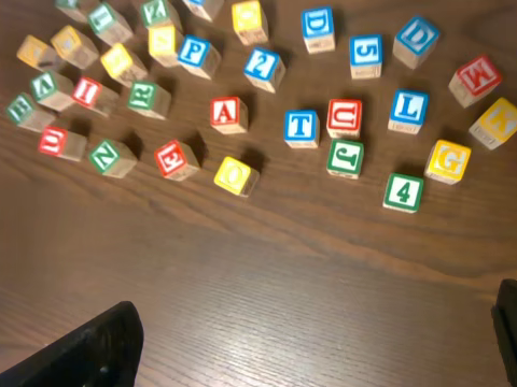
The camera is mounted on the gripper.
Were the block at (477, 79) exchanged with an item placed at the very middle of the picture, in which direction, left or right, would the item be carried?
right

Relative to the block at (477, 79), is steering to the right a move toward or away from it?
toward

If the gripper shifted slightly left, as seen from its camera, would its distance to the cube at (418, 37) become smaller or larger?
larger

